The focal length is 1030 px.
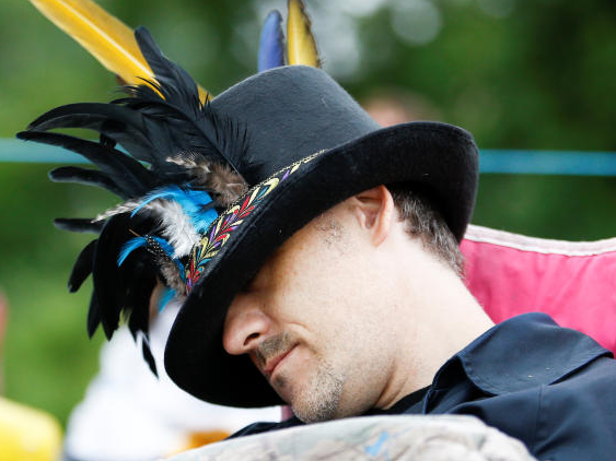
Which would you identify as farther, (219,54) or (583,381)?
(219,54)

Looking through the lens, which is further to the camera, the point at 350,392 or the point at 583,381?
the point at 350,392

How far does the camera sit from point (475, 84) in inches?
292

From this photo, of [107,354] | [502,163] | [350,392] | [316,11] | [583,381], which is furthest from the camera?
[316,11]

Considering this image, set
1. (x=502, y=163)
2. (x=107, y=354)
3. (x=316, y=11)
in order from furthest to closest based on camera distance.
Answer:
(x=316, y=11) > (x=502, y=163) > (x=107, y=354)

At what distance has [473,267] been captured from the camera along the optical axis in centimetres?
182

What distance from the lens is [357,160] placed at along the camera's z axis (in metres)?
1.38

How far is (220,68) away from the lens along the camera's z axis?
9.34 metres

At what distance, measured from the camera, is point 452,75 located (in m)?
8.11

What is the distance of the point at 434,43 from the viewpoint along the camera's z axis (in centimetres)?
861

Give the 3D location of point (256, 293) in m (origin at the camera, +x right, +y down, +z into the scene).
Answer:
(-0.07, 0.09, 1.46)

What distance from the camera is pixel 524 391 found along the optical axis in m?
1.19

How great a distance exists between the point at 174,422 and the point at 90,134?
15.9 feet

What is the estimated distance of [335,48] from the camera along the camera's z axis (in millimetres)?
9079

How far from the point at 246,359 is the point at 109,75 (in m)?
8.54

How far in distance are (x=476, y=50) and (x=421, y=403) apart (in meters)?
6.63

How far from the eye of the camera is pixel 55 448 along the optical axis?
285 cm

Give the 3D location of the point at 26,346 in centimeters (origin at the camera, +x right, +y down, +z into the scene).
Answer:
(-203, 84, 734)

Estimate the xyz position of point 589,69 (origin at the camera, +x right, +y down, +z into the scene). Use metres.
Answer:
(1.71, -0.99, 6.50)

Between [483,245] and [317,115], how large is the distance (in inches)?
18.8

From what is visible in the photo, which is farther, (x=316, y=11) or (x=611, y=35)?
(x=316, y=11)

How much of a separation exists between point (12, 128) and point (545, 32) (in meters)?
5.36

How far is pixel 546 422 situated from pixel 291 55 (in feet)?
3.13
